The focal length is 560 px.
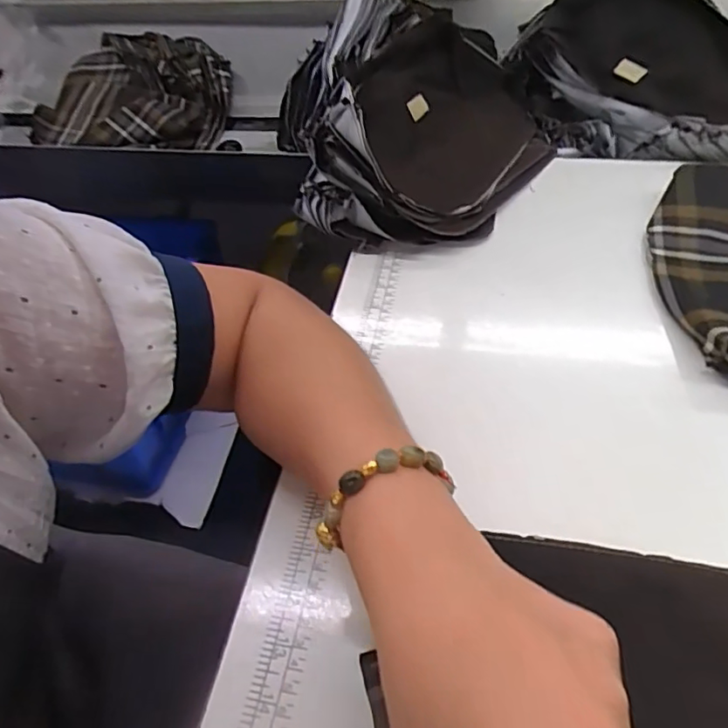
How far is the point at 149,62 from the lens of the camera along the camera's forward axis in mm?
758

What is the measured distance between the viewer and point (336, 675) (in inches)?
10.75

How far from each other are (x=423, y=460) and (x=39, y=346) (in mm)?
186

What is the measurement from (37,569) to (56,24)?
0.966 m

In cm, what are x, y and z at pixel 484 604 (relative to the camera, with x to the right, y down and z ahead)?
(4.5, 8.9, 20.7)

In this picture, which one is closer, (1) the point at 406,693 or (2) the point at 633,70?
(1) the point at 406,693

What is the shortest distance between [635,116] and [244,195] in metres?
0.488

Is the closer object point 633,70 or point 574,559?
point 574,559

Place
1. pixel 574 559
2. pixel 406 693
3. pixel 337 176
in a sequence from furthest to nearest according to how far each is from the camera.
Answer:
pixel 337 176, pixel 574 559, pixel 406 693

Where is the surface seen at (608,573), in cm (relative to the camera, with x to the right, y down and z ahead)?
(12.8, 10.9, 29.2)

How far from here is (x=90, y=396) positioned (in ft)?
0.965

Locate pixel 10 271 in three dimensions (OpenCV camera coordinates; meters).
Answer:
(-0.157, -0.041, 0.249)

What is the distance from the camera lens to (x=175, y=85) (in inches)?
29.80

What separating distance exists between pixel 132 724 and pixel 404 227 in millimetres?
409

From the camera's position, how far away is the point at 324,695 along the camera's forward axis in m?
0.268

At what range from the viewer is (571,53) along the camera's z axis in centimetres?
63.5

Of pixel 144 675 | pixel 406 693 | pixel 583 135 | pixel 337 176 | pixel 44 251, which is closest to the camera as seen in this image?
pixel 406 693

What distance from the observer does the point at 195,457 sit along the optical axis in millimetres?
764

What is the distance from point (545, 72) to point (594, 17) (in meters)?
0.071

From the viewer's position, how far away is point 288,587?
0.993ft

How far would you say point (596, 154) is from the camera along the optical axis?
0.589 meters

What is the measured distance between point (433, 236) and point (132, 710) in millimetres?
410

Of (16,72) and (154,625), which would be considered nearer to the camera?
(154,625)
